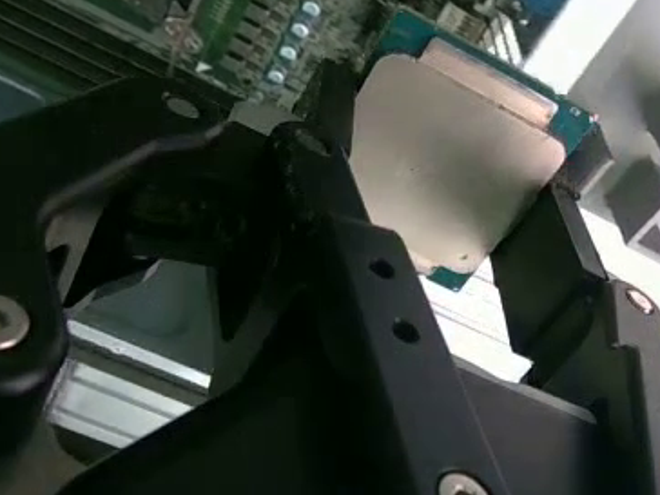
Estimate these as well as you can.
Input: So how far away from us is the point at column 252, row 91 in this picture?
Output: about 0.38 m
Input: How far does the camera sit from the point at column 165, row 104?
Output: about 0.10 m
Input: Let me check the distance from the point at column 648, row 4 to the point at column 635, row 185.
Output: about 0.10 m
